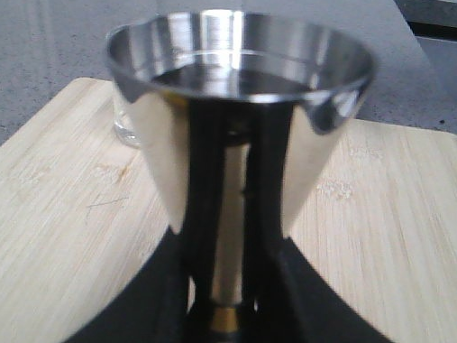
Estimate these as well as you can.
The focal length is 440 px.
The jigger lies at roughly 2.3 inches from the camera.
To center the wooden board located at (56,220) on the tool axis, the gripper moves 3.1 inches left and 1.6 inches down.
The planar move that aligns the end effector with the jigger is 0.1 inches right and 2.2 inches up.
